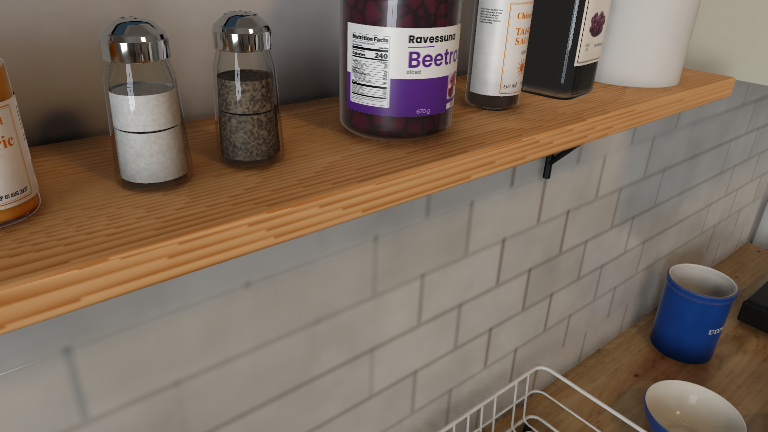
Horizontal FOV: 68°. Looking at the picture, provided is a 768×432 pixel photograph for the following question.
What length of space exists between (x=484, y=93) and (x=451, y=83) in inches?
3.22

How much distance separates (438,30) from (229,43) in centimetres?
13.3

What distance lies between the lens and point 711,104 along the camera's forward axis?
3.484ft

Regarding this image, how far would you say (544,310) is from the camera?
92.9cm

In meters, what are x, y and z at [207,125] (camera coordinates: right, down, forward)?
(-0.129, -0.066, 0.414)

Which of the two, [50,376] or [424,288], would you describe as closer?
[50,376]

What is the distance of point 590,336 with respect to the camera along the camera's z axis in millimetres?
1100

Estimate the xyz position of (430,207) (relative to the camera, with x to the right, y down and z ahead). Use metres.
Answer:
(0.053, -0.010, 0.645)

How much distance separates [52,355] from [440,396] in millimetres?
534

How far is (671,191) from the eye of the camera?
109.3 centimetres

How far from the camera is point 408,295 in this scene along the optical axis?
0.679 m

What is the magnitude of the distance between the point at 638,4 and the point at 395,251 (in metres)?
0.347

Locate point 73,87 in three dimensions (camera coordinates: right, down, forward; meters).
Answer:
(-0.202, -0.084, 0.369)

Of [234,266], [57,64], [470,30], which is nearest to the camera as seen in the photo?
[57,64]

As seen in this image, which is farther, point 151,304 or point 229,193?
point 151,304

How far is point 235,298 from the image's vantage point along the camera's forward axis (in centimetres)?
51.5

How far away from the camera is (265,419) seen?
1.964 ft

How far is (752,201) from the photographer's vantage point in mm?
1478

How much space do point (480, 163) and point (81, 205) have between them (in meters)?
0.245

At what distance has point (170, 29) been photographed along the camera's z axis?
395 millimetres

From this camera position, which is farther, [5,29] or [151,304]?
[151,304]

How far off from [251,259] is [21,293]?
284 millimetres

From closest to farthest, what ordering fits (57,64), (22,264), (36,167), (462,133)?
(22,264)
(36,167)
(57,64)
(462,133)
